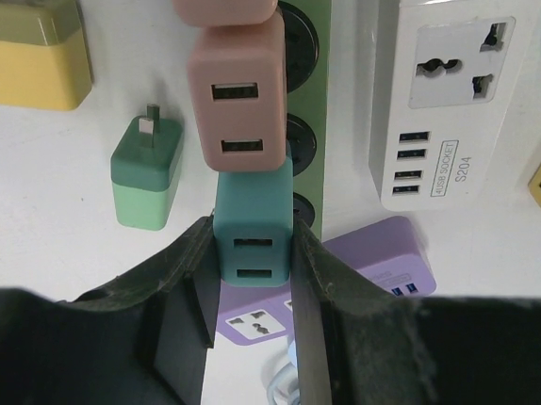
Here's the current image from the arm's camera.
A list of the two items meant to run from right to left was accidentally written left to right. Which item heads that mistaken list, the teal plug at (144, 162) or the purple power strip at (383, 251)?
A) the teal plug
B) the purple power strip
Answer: A)
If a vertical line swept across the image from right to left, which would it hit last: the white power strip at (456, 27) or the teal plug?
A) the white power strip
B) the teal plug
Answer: B)
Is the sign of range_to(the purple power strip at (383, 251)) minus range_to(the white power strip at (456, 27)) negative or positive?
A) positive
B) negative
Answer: A)
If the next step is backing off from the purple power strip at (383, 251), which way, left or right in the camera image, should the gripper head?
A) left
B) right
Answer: A)
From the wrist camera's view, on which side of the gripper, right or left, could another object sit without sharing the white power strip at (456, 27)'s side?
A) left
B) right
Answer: A)
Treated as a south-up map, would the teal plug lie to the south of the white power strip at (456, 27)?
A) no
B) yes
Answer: A)
